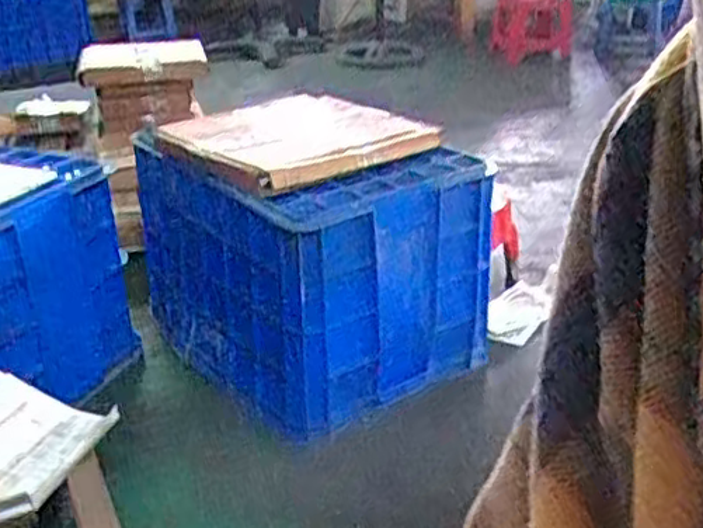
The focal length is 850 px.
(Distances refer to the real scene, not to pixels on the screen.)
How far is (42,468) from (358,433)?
52.6 cm

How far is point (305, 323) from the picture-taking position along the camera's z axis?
1.256m

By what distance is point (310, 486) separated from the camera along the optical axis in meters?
1.372

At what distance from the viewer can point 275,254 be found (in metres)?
1.215

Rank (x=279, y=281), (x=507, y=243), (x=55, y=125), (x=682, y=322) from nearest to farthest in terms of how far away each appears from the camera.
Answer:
(x=682, y=322)
(x=279, y=281)
(x=507, y=243)
(x=55, y=125)

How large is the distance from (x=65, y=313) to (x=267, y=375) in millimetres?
414

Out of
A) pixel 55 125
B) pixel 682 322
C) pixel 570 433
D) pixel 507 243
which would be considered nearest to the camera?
pixel 682 322

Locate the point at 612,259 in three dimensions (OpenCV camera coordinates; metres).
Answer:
(0.079, -0.001, 0.262)

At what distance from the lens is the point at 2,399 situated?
115.6cm

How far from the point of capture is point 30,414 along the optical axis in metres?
1.142

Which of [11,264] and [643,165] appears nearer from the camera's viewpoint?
[643,165]

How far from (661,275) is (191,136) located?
1293 millimetres

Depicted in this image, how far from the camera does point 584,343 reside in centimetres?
27.9

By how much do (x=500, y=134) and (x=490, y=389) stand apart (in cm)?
132.4

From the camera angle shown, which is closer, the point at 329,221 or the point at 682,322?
the point at 682,322

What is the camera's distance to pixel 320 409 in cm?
135.2

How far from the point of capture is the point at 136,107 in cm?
263.2

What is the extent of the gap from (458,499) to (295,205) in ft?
2.001

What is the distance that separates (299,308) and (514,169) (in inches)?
54.06

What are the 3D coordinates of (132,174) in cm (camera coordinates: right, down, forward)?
(-52.4, -21.4, 201.2)

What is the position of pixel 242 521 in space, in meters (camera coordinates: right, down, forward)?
(-0.169, 0.398, 1.306)

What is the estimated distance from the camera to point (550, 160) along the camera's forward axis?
2438 mm

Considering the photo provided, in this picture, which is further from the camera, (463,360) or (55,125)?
(55,125)
